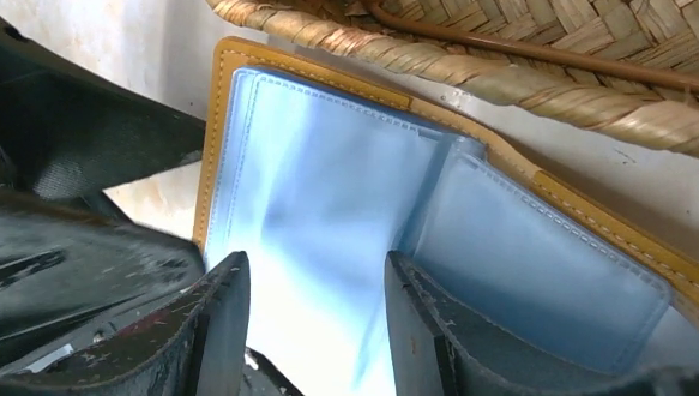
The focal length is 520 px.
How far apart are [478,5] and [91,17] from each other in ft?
0.682

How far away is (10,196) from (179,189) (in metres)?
0.108

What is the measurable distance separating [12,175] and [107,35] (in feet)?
0.289

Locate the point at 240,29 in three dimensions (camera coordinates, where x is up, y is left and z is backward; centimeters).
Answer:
(6.1, 3.9, -18.5)

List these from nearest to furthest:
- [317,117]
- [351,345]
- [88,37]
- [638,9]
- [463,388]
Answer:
1. [463,388]
2. [638,9]
3. [317,117]
4. [351,345]
5. [88,37]

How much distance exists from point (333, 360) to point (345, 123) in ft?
0.283

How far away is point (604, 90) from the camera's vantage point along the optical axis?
5.9 centimetres

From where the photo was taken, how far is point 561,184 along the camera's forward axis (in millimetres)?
119

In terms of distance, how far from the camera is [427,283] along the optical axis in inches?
4.63

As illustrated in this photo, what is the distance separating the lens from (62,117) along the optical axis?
0.594 ft

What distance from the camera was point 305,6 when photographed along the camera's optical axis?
127 mm

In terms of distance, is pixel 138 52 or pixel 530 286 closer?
pixel 530 286

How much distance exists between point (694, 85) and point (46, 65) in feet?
0.608

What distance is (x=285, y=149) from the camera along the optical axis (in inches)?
6.27

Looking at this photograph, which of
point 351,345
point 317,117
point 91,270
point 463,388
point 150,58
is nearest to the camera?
point 463,388

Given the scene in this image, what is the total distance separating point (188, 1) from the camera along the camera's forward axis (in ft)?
0.659

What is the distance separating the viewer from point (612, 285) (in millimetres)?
114

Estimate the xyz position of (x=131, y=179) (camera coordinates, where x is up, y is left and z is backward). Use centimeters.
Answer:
(0.7, 8.6, -20.0)

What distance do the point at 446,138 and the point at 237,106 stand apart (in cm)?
6.8

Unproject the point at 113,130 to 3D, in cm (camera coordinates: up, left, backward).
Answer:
(2.5, 8.7, -18.7)

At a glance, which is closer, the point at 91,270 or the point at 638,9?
the point at 638,9

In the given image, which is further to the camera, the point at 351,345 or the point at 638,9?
the point at 351,345

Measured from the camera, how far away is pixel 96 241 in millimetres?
125
